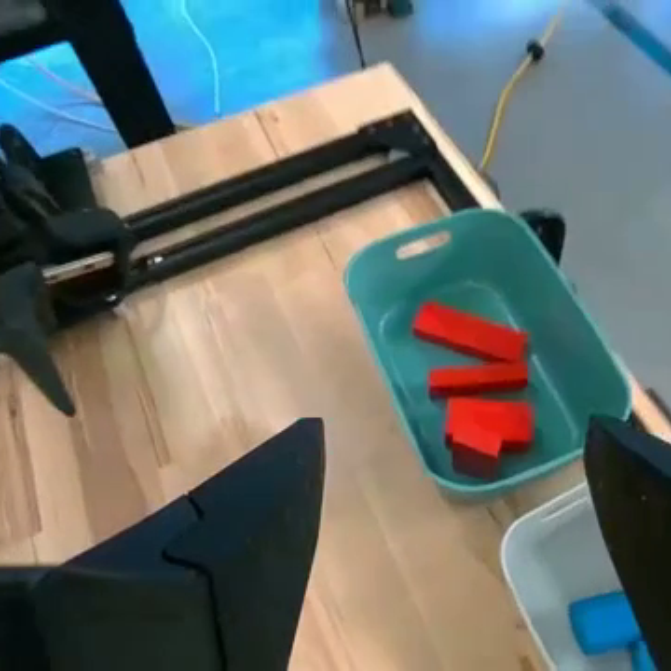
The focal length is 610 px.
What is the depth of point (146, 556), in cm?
6.0
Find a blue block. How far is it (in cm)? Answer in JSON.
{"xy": [606, 632], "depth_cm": 36.1}
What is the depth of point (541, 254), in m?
0.446
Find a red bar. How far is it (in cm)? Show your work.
Pixel: (450, 327)
Edges: (415, 316), (525, 352)
Size in pixels = sqrt((525 - 415)^2 + (352 - 316)^2) = 116 px
Real size: about 9.2 cm
Depth = focal length * real size / size in pixels = 610 * 9.2 / 116 = 48.4 cm
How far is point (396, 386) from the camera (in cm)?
47.5
